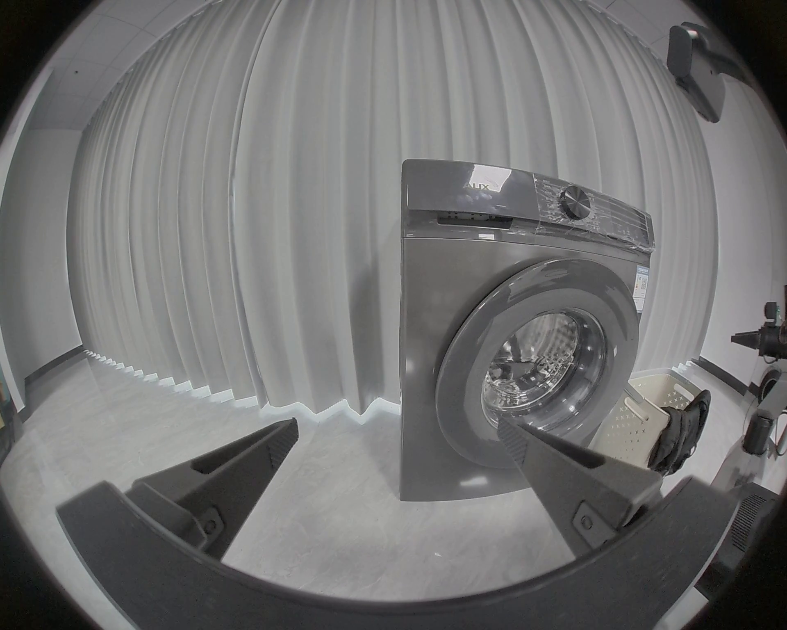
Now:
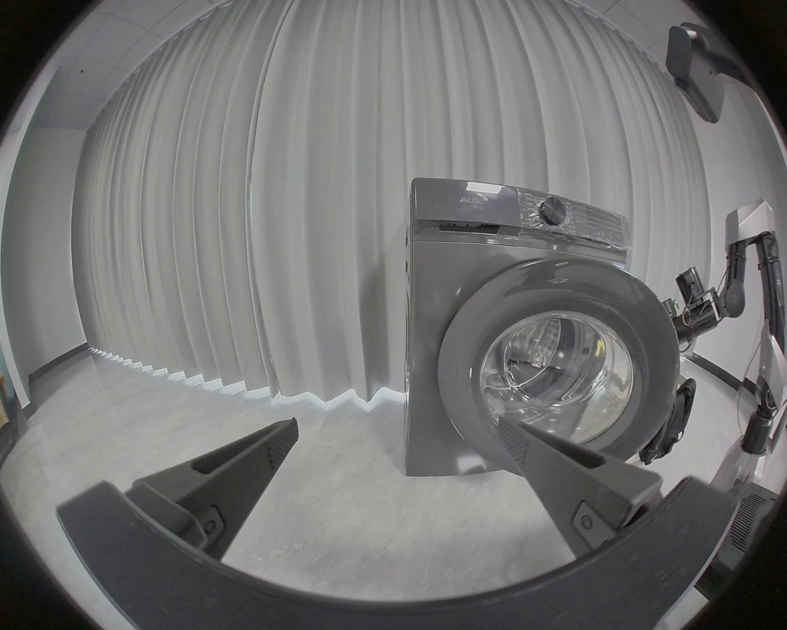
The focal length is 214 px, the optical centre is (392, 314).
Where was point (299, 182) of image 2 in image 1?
[284, 176]
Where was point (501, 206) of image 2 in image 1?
[513, 195]
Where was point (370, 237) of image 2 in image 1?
[362, 235]
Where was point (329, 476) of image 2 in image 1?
[317, 497]
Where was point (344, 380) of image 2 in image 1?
[335, 390]
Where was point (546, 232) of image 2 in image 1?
[568, 228]
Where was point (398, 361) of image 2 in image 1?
[393, 371]
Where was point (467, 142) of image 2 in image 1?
[468, 131]
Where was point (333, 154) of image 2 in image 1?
[321, 145]
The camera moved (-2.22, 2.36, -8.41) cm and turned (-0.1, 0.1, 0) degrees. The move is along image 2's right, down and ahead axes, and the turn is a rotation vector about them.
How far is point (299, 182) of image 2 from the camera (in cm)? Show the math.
Match in image 1: (284, 176)
Lens distortion: too large to triangulate
Depth ≈ 70.5 cm
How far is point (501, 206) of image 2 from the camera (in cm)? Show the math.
Match in image 1: (513, 195)
Lens distortion: too large to triangulate
Depth ≈ 36.5 cm
